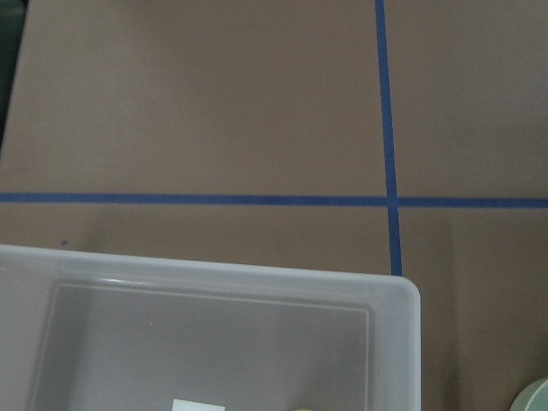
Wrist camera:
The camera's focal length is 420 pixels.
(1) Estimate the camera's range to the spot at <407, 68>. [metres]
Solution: 0.439m
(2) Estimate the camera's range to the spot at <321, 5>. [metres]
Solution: 0.463m
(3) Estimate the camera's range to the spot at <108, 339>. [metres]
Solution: 0.373m
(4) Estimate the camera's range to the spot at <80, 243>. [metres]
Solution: 0.399m
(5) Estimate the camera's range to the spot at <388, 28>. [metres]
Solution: 0.453m
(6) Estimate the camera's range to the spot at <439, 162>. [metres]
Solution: 0.410m
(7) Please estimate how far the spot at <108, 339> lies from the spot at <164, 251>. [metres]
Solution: 0.091m
